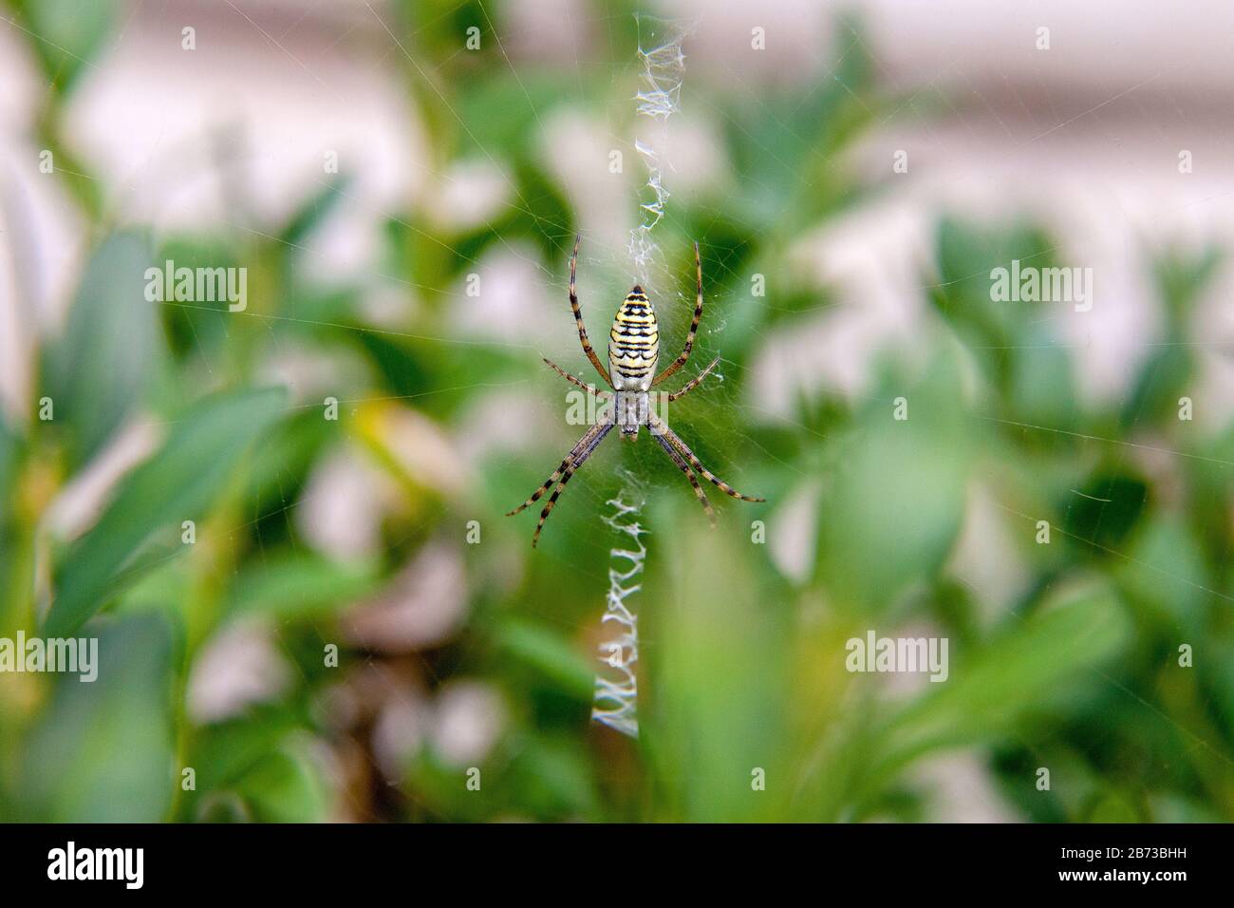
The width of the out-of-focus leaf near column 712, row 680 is 2 centimetres.
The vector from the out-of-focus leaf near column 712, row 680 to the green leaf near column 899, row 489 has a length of 3 centimetres.
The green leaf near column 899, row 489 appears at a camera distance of 15 centimetres.
